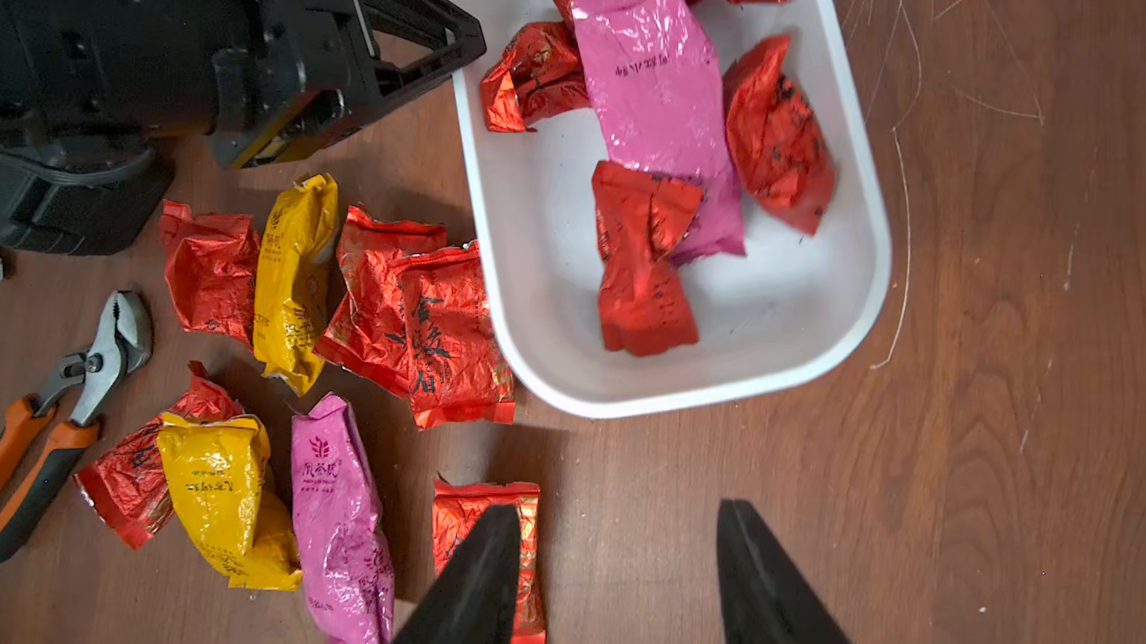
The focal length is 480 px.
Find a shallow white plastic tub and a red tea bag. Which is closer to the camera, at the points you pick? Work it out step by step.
Shallow white plastic tub: at (785, 307), depth ≈ 24.5 cm
Red tea bag: at (781, 154), depth ≈ 21.9 cm
Compare the depths: 21.9 < 24.5
Closer: red tea bag
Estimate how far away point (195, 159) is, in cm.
32.3
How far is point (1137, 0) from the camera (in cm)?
23.2
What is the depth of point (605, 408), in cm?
20.7
